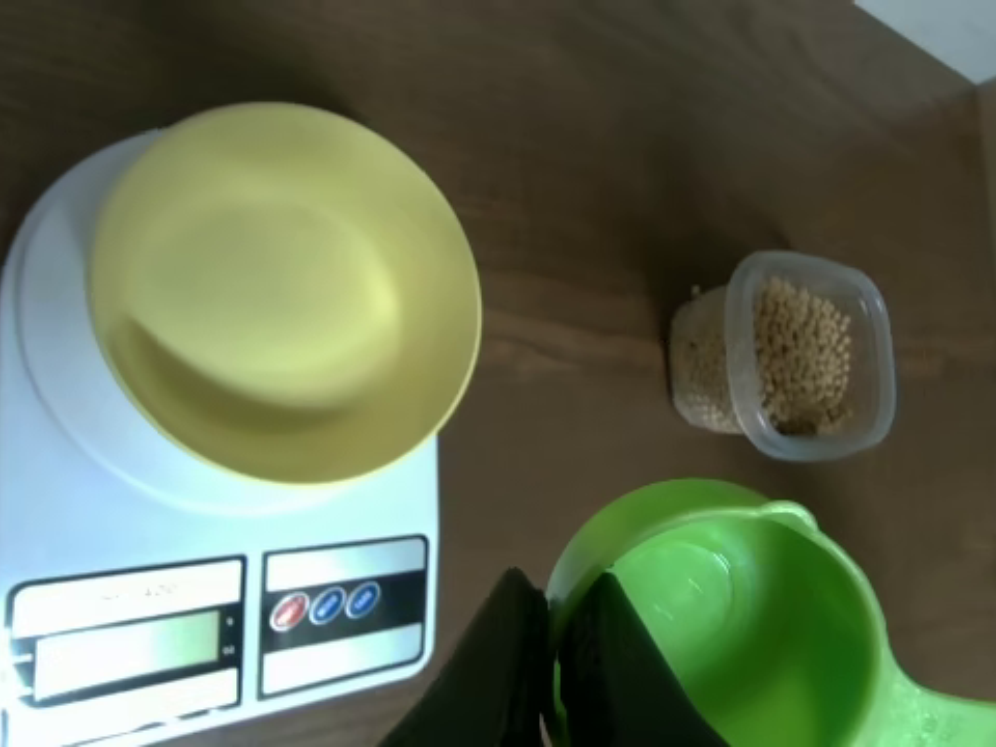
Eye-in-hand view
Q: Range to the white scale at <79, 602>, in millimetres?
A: 215 millimetres.
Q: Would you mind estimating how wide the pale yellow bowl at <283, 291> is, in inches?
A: 4.6 inches.
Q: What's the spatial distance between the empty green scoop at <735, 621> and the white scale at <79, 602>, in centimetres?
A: 21.4 centimetres.
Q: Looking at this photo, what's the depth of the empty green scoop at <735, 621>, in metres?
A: 0.109 metres.
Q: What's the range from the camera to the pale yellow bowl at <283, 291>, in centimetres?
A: 24.1 centimetres.
